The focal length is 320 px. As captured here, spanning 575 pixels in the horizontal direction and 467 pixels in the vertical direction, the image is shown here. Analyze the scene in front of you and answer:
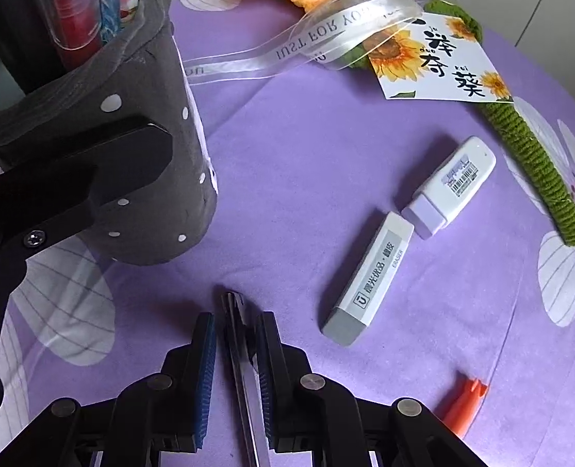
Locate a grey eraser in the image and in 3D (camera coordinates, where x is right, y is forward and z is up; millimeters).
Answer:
[370, 279], at (36, 132, -19)

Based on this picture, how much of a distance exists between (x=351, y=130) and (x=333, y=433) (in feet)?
0.51

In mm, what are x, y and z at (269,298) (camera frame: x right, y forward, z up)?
(-7, 134, -28)

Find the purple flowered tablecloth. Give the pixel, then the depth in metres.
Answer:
(318, 176), 0.160 metres

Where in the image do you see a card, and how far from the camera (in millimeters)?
(442, 62), 177 millimeters

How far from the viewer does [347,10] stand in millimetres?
151

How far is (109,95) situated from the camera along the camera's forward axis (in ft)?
0.18

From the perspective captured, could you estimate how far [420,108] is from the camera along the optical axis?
0.625 feet

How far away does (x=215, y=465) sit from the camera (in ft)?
0.34

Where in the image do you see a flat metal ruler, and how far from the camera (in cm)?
[246,382], 11.9 cm

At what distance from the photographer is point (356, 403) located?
0.223 feet

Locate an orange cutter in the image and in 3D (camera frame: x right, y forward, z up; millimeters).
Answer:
(460,405), at (84, 116, -77)

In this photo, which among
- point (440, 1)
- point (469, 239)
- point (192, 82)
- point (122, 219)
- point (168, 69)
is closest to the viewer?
point (168, 69)

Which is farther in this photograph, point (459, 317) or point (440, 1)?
point (440, 1)

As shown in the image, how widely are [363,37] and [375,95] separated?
0.129 ft

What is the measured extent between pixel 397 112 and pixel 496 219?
0.298ft

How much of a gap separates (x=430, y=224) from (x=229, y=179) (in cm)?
10.2

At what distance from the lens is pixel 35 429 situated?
0.04m

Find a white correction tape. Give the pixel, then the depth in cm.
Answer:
(452, 186), 15.0 cm

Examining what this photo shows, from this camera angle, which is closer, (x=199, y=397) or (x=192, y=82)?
(x=199, y=397)

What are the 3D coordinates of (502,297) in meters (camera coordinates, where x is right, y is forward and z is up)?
(0.123, 0.148, -0.034)

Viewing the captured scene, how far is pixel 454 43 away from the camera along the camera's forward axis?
18.3cm

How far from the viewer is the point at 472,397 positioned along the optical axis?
116mm
